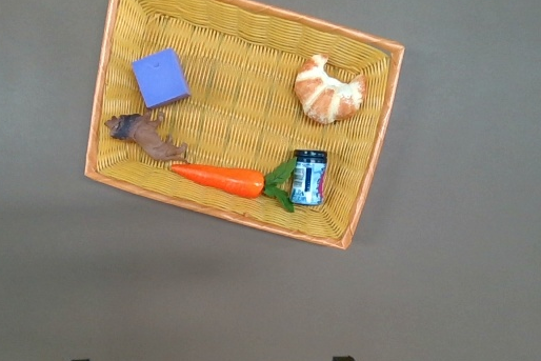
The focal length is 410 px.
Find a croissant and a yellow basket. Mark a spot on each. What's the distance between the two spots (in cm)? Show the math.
Croissant: pixel (328, 100), depth ≈ 56.2 cm
Yellow basket: pixel (242, 49), depth ≈ 59.7 cm
Difference across the image ≈ 14.6 cm
Depth difference = 59.7 - 56.2 = 3.5 cm
Distance = √(difference across the image² + depth difference²) = √(14.6² + 3.5²) = 15.0 cm
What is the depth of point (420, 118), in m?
0.60
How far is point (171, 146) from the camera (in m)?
0.60
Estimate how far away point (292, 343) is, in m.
0.66
